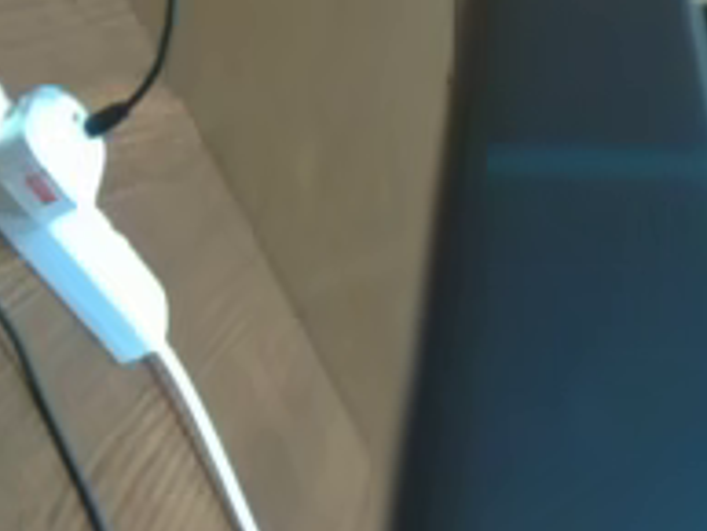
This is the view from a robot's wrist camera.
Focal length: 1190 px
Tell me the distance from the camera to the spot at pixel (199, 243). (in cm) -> Roughly 88.4cm.
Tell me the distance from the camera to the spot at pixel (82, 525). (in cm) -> Roughly 57.4cm.
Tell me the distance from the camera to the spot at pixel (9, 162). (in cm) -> Roughly 60.0cm.
